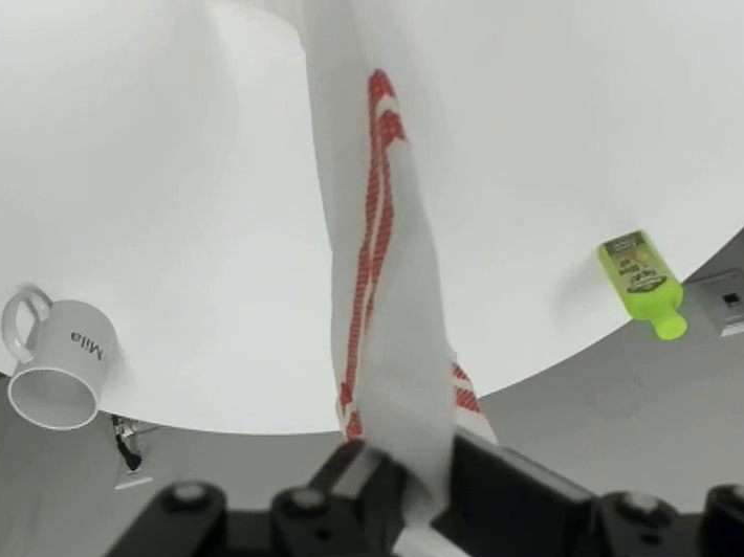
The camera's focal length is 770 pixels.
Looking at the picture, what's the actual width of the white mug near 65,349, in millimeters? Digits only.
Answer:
92
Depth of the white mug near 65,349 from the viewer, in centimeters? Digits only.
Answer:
70.3
